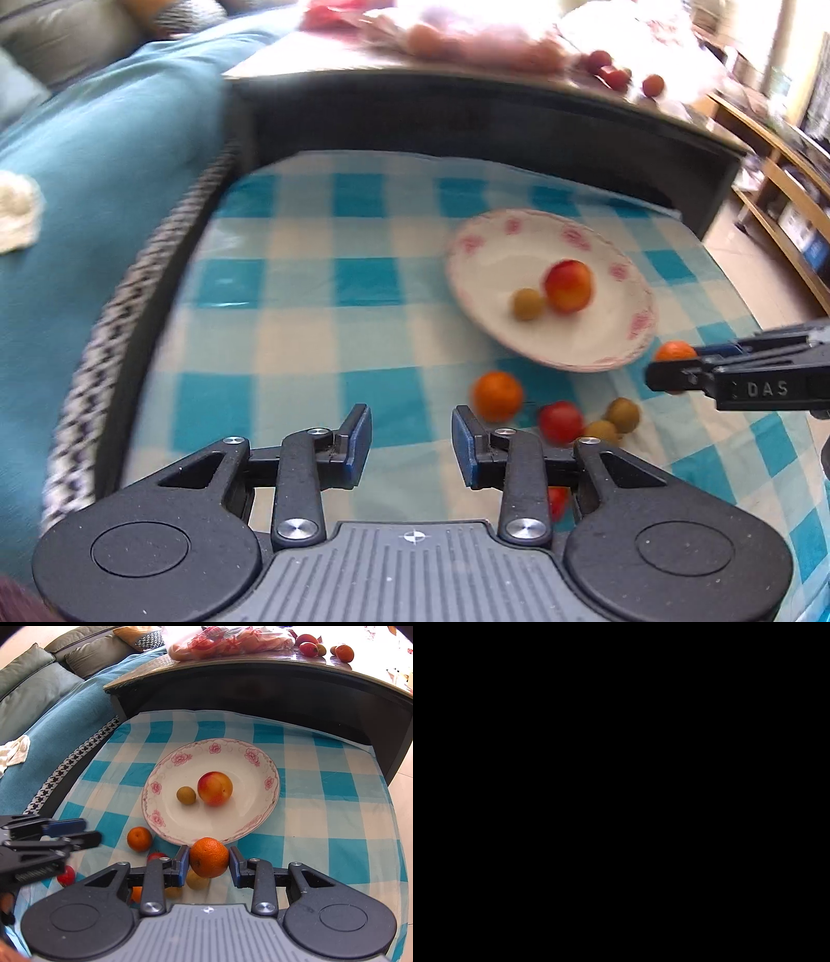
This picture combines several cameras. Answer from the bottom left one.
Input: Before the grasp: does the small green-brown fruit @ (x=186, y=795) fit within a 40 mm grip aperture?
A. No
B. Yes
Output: B
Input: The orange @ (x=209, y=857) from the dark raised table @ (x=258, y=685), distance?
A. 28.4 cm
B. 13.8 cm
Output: A
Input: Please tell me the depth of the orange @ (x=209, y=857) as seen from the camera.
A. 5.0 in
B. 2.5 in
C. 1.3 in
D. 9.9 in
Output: A
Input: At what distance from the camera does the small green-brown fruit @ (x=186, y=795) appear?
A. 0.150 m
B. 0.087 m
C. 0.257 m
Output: C
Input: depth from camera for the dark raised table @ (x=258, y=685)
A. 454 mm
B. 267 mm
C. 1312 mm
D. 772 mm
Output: B
